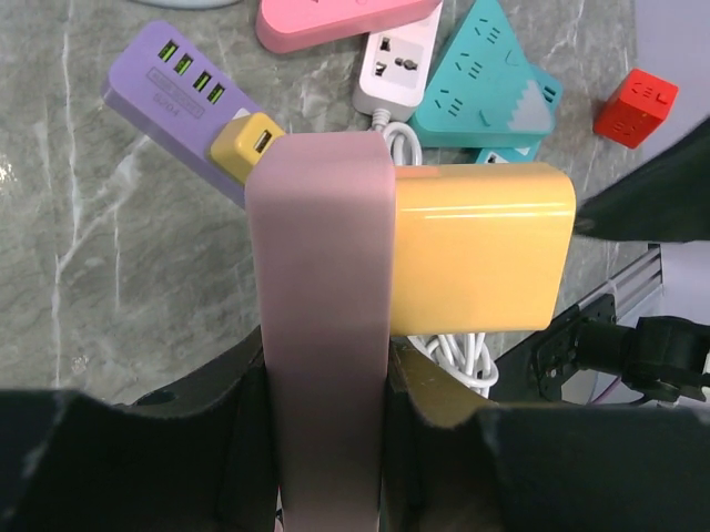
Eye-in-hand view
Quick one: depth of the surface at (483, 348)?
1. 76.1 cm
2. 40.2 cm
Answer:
2.
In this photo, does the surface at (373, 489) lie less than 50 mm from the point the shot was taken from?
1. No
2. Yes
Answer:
1.
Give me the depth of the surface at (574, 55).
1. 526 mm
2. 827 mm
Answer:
1.
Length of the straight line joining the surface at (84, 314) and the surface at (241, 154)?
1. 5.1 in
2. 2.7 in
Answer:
1.
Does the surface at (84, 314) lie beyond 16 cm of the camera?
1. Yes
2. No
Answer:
1.
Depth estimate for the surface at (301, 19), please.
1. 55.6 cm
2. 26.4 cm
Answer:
2.
